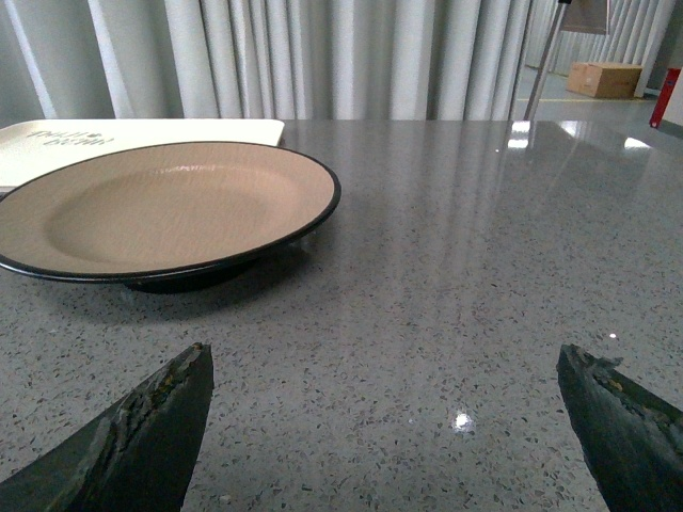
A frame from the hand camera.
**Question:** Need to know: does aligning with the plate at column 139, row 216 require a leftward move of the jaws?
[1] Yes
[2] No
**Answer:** 1

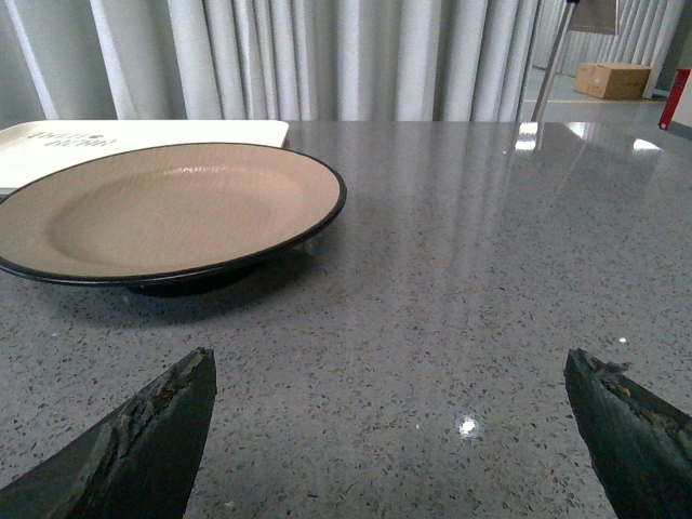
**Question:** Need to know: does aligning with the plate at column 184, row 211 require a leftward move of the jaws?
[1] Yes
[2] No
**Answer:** 1

